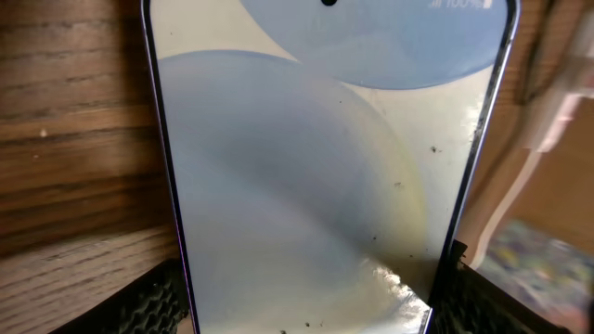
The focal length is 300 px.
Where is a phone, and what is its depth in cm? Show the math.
Location: (325, 96)
Opposite edges: (167, 167), (473, 167)
Size in pixels = 473 - 167 = 306 px
True size ≈ 7.5 cm
Depth = focal length × true size / size in pixels = 300 × 7.5 / 306 = 7.4 cm
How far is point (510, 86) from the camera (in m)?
0.306
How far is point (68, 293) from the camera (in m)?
0.095
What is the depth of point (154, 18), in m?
0.061
